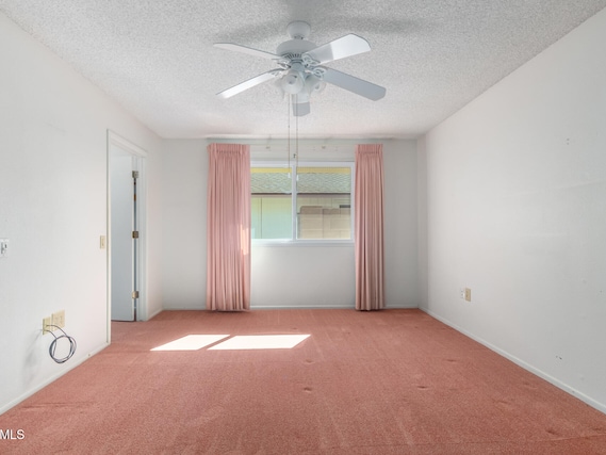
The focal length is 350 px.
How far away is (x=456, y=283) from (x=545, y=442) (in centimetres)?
222

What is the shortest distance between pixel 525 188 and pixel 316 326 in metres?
2.45

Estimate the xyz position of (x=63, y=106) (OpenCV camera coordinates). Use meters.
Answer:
(-1.84, -0.93, 2.61)

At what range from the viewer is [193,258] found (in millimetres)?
4784

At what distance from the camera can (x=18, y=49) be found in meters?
2.15

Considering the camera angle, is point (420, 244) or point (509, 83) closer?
point (509, 83)

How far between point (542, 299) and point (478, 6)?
2.05 meters

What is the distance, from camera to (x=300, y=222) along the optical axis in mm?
4967

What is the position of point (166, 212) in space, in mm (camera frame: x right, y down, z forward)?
(-1898, -206, 4785)

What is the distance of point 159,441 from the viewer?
1.77 meters

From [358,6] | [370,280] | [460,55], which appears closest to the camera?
[358,6]

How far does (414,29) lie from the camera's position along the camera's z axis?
226 cm

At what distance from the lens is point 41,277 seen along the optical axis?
7.64ft

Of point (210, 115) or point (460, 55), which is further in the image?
point (210, 115)

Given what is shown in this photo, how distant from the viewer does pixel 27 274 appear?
220cm

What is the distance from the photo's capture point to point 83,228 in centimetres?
288

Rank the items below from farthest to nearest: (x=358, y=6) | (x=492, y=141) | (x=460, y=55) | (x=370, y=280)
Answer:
(x=370, y=280) → (x=492, y=141) → (x=460, y=55) → (x=358, y=6)

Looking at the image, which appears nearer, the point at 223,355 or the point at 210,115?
the point at 223,355

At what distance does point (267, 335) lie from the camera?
3.65 metres

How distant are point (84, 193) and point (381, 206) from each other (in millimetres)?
3500

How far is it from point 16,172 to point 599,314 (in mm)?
3695

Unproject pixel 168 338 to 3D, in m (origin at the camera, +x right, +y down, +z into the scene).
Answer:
(-1.37, 1.13, 3.51)

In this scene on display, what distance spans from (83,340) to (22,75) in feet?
6.67
